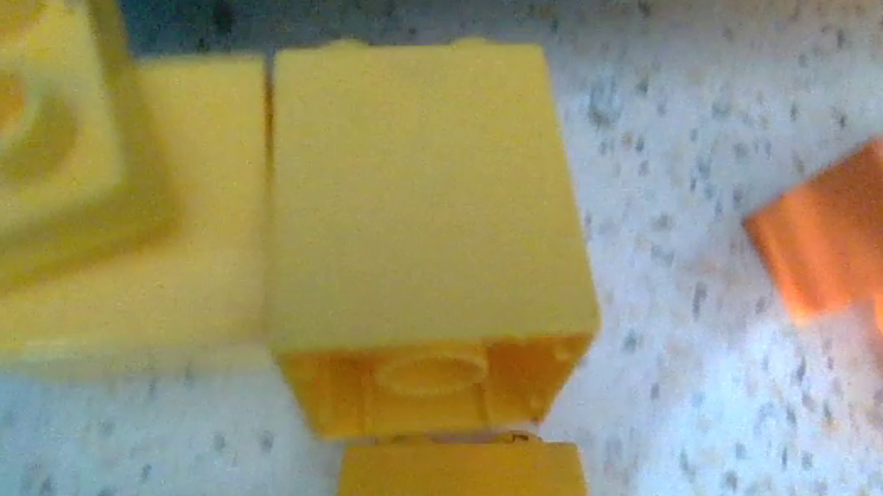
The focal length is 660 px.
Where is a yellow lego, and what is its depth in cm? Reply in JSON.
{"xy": [431, 307], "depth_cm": 6.5}
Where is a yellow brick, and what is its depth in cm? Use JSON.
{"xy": [183, 291], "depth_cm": 6.8}
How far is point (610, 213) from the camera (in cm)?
10.8
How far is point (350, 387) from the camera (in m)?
0.078
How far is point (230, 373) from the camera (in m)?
0.098
